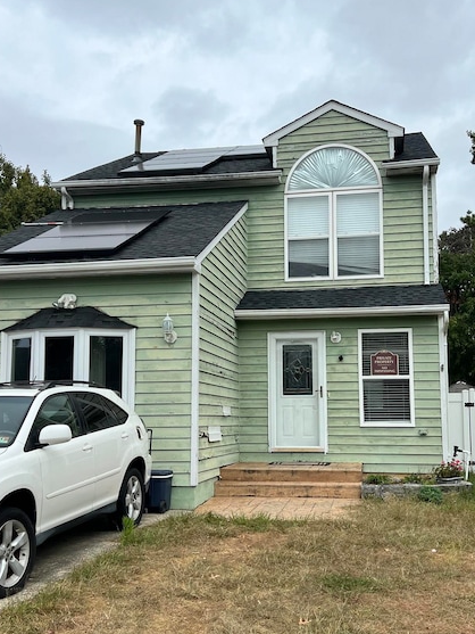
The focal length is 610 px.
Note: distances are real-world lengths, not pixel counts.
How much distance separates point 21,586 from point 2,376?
474 cm

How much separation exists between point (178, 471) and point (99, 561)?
116 inches

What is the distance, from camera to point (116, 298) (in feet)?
29.2

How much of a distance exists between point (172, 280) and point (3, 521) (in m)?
4.65

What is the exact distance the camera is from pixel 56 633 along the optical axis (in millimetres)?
3804

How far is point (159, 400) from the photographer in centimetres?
849

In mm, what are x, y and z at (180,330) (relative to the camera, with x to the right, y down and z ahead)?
(-798, 195, 8568)

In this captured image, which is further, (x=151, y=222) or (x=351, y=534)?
(x=151, y=222)

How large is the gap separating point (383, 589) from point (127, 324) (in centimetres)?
531

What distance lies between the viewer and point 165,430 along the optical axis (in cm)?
841

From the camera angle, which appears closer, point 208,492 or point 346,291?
point 208,492

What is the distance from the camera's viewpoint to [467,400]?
37.7 feet

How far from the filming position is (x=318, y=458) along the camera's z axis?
1047cm

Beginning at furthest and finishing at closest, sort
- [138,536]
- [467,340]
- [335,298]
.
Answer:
[467,340] > [335,298] > [138,536]

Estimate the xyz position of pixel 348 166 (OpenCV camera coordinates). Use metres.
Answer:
(2.12, -2.86, 11.69)

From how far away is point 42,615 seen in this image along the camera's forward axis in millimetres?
4092

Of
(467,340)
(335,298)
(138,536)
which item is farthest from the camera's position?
(467,340)

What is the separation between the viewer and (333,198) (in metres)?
11.6

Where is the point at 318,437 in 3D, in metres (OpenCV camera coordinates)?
(1.43, 2.12, 10.61)

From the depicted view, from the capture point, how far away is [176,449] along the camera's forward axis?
837cm

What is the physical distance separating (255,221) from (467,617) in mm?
8854

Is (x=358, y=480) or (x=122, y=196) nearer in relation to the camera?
(x=358, y=480)

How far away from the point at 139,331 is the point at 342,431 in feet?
13.5
